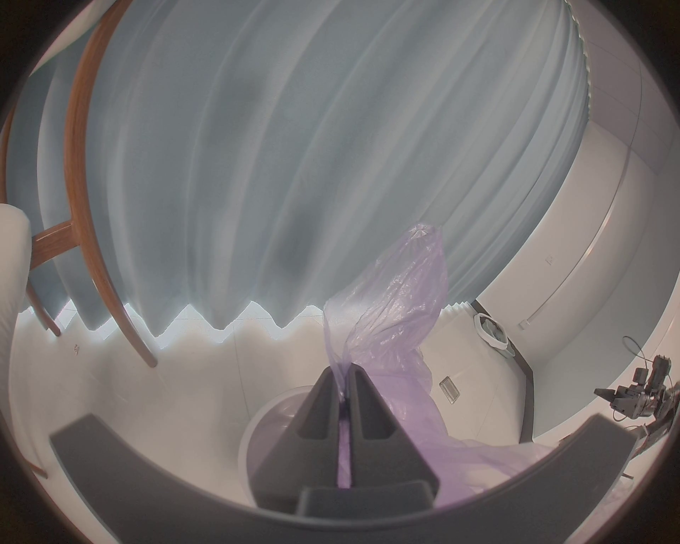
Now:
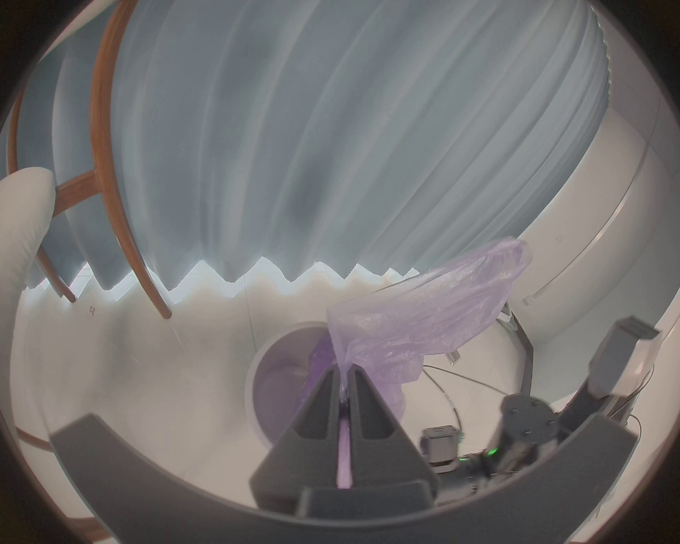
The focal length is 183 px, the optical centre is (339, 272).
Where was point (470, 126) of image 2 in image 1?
[460, 163]
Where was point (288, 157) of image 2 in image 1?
[279, 204]
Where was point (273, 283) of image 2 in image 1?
[264, 328]
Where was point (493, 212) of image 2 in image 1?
[485, 243]
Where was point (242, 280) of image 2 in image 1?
[231, 326]
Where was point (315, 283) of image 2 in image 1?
[308, 328]
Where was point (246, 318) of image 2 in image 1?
[235, 367]
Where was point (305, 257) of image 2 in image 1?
[297, 303]
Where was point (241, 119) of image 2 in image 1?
[228, 166]
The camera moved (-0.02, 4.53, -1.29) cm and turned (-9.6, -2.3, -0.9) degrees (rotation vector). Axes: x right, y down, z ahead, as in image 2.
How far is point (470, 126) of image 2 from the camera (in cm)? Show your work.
In image 1: (460, 163)
Lens distortion: too large to triangulate
Estimated depth: about 38.4 cm
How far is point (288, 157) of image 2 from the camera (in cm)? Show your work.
In image 1: (279, 204)
Lens distortion: too large to triangulate
Estimated depth: about 35.7 cm
